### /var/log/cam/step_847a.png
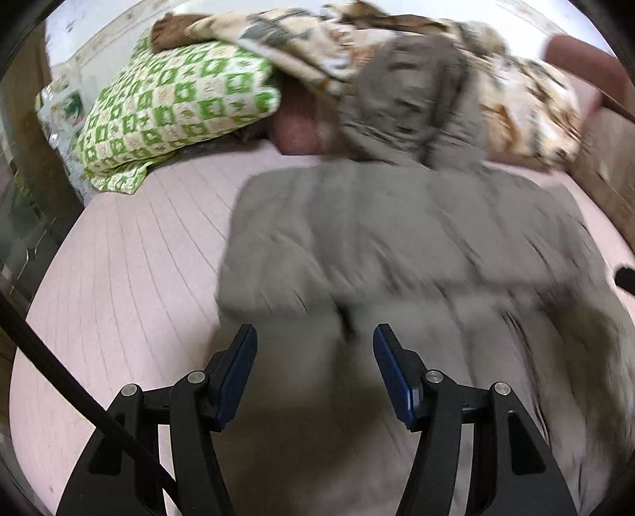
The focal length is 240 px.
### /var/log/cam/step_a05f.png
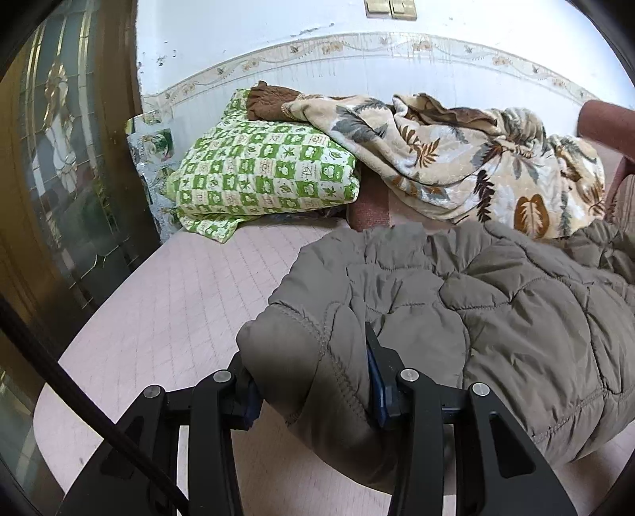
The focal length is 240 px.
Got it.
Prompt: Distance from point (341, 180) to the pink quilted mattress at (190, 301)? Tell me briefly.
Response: Close to 36.2cm.

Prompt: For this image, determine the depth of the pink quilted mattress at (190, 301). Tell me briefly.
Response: Around 40.0cm.

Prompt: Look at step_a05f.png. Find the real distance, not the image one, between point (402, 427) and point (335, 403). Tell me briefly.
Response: It comes to 2.5cm.

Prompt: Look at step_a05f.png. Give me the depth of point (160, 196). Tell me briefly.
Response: Approximately 76.4cm.

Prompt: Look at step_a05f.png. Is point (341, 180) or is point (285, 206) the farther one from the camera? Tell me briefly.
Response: Point (285, 206) is further away.

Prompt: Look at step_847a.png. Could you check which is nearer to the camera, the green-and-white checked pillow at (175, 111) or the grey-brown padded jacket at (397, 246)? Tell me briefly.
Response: Closer: the grey-brown padded jacket

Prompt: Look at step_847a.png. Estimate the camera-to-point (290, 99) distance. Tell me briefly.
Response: I'd estimate 38.3cm.

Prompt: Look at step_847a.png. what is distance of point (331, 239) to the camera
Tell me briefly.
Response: Roughly 16.6cm.

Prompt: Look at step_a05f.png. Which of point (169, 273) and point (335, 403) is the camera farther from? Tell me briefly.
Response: Point (169, 273) is deeper.

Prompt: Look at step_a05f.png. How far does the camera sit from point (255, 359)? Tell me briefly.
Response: 7.9cm or so.

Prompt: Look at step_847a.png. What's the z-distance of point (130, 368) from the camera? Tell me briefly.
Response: Roughly 17.3cm.

